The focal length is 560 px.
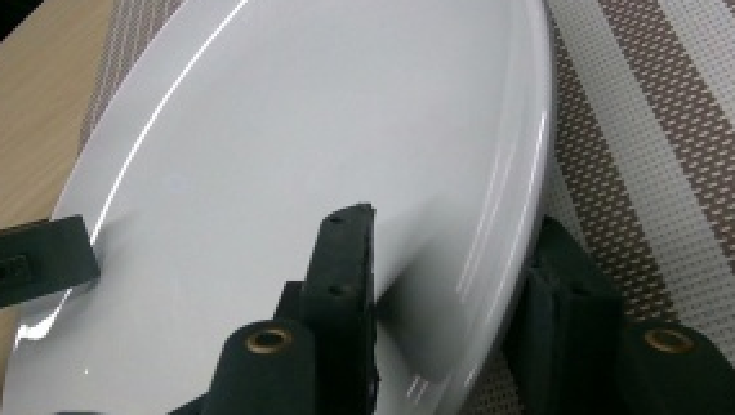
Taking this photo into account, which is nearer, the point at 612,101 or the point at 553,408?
the point at 553,408

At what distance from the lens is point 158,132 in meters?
0.220

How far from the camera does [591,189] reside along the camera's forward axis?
131 mm

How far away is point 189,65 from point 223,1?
0.092 feet

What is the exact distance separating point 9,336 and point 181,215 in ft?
0.481

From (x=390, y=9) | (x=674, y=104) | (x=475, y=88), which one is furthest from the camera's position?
(x=390, y=9)

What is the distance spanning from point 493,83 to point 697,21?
6.9cm

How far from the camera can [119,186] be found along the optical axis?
0.729 feet

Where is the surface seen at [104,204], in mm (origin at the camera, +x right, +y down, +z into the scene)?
(-103, -1, 223)

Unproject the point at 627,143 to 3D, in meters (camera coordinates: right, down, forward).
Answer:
(0.062, -0.015, 0.130)

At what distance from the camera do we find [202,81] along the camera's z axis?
0.696 feet

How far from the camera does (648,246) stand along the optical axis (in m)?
0.118

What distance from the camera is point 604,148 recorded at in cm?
13.3

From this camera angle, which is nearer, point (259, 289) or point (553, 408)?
point (553, 408)

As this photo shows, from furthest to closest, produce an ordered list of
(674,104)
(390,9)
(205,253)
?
1. (205,253)
2. (390,9)
3. (674,104)

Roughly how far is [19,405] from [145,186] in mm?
84

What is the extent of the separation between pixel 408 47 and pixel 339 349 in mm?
89

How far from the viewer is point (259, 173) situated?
179 millimetres

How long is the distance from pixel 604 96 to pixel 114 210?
0.179 metres

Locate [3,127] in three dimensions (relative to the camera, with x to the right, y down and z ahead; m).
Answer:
(-0.259, -0.057, 0.405)

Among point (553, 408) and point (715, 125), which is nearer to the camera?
point (553, 408)

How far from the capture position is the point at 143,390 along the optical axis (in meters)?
0.171

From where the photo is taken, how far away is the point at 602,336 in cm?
6.9
